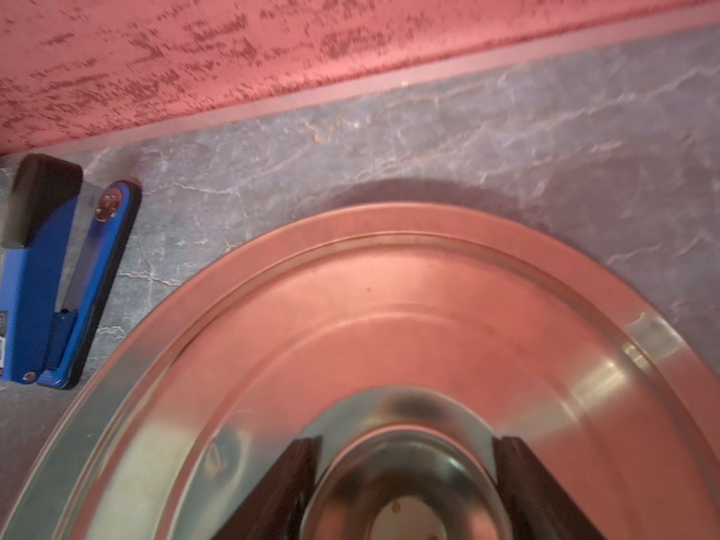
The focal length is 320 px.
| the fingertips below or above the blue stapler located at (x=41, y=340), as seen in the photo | Below. |
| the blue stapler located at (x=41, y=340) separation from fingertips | 27.2 cm. |
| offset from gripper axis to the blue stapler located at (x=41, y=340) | 24.5 cm left / 4.4 cm down. |
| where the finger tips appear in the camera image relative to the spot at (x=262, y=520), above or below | Above. |
